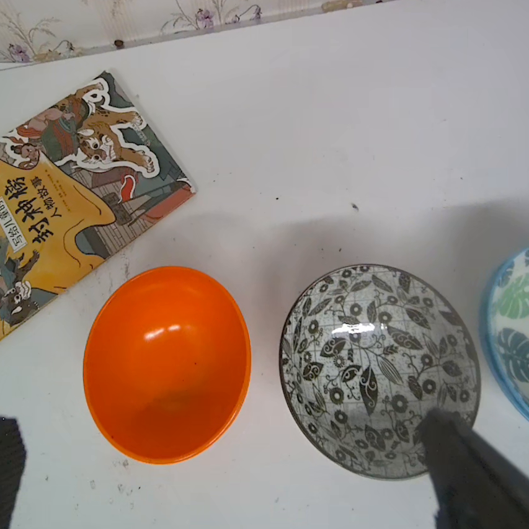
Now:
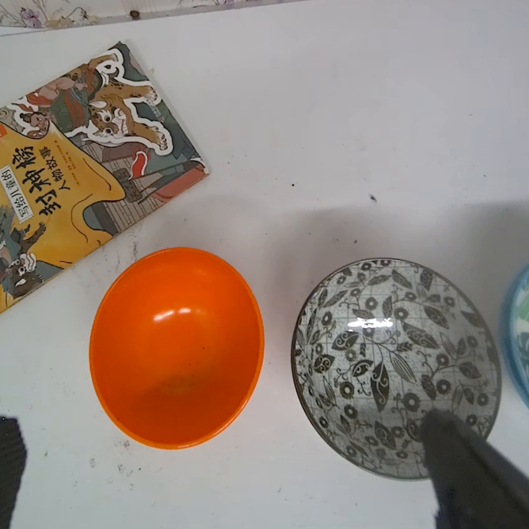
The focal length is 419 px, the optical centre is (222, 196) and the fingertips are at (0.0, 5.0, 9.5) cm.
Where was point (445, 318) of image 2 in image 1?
[426, 319]
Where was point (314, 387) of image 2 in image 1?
[303, 394]
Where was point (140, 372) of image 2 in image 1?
[133, 391]
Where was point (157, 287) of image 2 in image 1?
[146, 306]
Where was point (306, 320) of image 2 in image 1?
[291, 329]
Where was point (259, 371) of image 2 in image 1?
[247, 382]
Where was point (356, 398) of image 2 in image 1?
[346, 403]
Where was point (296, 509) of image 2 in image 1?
[293, 517]
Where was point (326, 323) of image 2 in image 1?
[313, 331]
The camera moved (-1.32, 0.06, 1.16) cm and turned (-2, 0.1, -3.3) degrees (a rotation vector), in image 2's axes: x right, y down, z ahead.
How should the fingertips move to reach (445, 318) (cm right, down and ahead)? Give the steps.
Match in image 1: (426, 319)
Lens distortion: small
Without the rotation = (426, 319) rotated by (2, -0.1, 3.3) degrees = (416, 315)
Shift in x = 416 − 445 = -29 px
Pixels from centre = 416 − 222 = 194 px
Depth = (focal length × move right − pixels from centre × move ahead) / shift = (419 × (-1.32) − 194 × 1.16) / (-29) = (-553.08 − 225.04) / (-29) = -778.12 / (-29) = 26.8 cm
Right of the camera ≈ 14.3 cm
Down from the camera ≈ 7.3 cm
Offset = (right, down, depth) − fingertips = (14.3, 7.3, 26.8) − (0.0, 5.0, 9.5) = (14.3, 2.3, 17.3) cm
Between the fingers? no
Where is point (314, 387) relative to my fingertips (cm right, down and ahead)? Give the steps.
Match in image 1: (303, 394)
Lens distortion: small
Without the rotation = (303, 394) rotated by (2, -0.1, 3.3) degrees = (290, 381)
Shift in x = 290 − 314 = -24 px
Pixels from centre = 290 − 222 = 68 px
Depth = (focal length × move right − pixels from centre × move ahead) / shift = (419 × (-1.32) − 68 × 1.16) / (-24) = (-553.08 − 78.88) / (-24) = -631.96 / (-24) = 26.3 cm
Right of the camera ≈ 5.8 cm
Down from the camera ≈ 11.2 cm
Offset = (right, down, depth) − fingertips = (5.8, 11.2, 26.3) − (0.0, 5.0, 9.5) = (5.8, 6.2, 16.8) cm
Between the fingers? no
